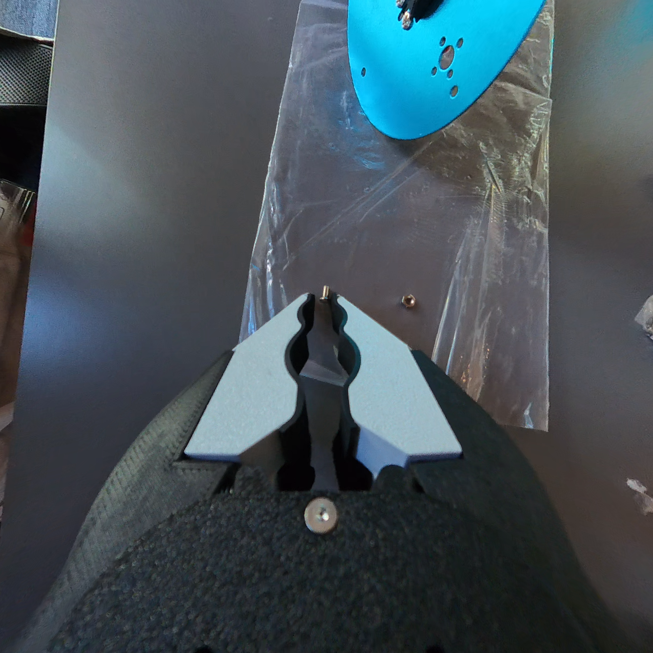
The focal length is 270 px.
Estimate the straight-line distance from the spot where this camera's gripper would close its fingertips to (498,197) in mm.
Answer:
123

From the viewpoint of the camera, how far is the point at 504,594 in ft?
0.134

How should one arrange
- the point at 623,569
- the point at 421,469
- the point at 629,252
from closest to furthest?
1. the point at 421,469
2. the point at 623,569
3. the point at 629,252

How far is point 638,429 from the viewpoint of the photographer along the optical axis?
147 mm

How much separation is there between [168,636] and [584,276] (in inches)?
8.83

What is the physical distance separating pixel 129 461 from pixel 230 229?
0.412ft

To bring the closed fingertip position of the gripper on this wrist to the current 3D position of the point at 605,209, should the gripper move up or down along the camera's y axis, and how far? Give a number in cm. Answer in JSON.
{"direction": "up", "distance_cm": 5.7}

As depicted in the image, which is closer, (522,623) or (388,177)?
(522,623)

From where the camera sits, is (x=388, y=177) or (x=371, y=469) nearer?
(x=371, y=469)

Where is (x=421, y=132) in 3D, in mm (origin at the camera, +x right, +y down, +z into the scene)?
(50, -102, 144)

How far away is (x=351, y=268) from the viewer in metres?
0.154

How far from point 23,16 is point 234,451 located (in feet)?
6.201

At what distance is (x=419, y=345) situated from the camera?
0.489 feet

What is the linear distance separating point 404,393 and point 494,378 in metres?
0.097

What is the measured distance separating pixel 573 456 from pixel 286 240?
191mm

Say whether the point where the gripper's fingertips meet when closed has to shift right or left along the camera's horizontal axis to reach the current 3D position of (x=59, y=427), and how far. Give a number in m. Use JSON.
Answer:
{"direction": "left", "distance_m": 0.128}

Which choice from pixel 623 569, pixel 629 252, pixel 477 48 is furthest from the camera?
pixel 629 252

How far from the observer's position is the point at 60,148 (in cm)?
15.6

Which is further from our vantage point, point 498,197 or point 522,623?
point 498,197

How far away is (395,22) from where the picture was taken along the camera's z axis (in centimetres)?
14.0

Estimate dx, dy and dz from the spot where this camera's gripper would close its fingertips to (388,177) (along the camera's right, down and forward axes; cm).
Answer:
(3.8, -7.5, 1.2)

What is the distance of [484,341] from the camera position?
5.95 inches

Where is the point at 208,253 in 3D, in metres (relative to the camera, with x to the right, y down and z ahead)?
(-0.065, -0.040, 0.151)

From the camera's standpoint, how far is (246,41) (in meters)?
0.174

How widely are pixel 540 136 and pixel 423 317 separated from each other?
145 mm

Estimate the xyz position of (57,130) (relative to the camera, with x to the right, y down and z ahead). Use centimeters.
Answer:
(-15.5, -11.3, 15.7)

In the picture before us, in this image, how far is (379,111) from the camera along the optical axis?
6.38 inches
